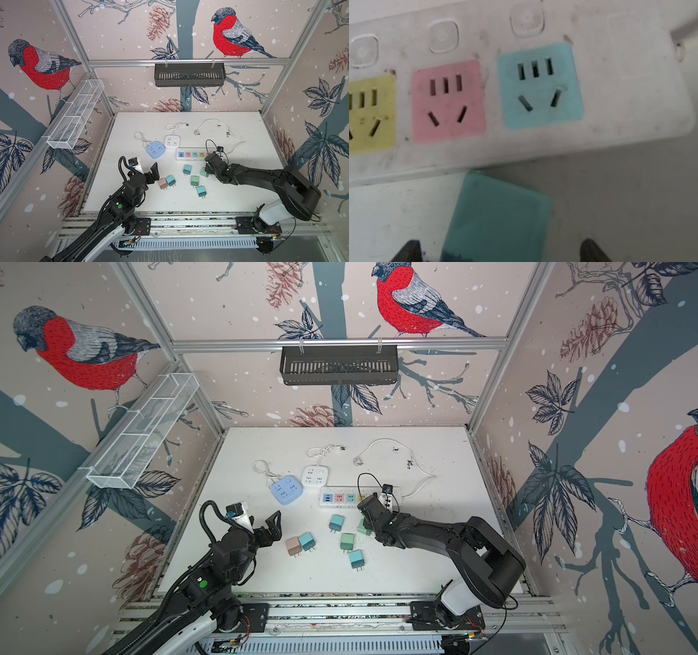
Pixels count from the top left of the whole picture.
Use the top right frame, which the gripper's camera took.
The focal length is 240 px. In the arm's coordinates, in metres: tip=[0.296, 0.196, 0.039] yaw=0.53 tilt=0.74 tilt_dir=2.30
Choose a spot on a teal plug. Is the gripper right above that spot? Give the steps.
Teal plug: pixel (495, 245)
Spot straight below the gripper: (500, 247)
Offset right in the picture ≈ -0.002 m
Offset up in the picture ≈ 0.001 m
Picture right, in the arm's axes = (cos(yaw), sin(yaw)) = (cos(0.53), sin(0.53)) = (0.863, 0.506)
Picture up, in the arm's axes = (-sin(yaw), cos(yaw)) = (-0.506, 0.863)
Move = offset right × picture right + offset up × picture up = -0.002 × (0.863, 0.506) + 0.001 × (-0.506, 0.863) = (-0.002, 0.000) m
Target = tip + move = (0.296, 0.196) + (-0.002, 0.000) = (0.294, 0.196) m
Distance to move = √((-0.002)² + 0.000²) = 0.002 m
Lined up (within 0.02 m)? 0.002 < 0.02, so yes
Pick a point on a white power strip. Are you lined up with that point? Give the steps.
White power strip: pixel (639, 57)
Spot straight below the gripper: (500, 247)
Offset right in the picture ≈ 0.061 m
Offset up in the picture ≈ 0.073 m
Picture right, in the arm's axes = (cos(yaw), sin(yaw)) = (cos(0.53), sin(0.53)) = (0.863, 0.506)
Picture up, in the arm's axes = (-sin(yaw), cos(yaw)) = (-0.506, 0.863)
Move = offset right × picture right + offset up × picture up = 0.061 × (0.863, 0.506) + 0.073 × (-0.506, 0.863) = (0.016, 0.094) m
Target = tip + move = (0.296, 0.196) + (0.016, 0.094) = (0.312, 0.290) m
Distance to move = √(0.016² + 0.094²) = 0.095 m
Lined up (within 0.02 m)? 0.095 ≥ 0.02, so no
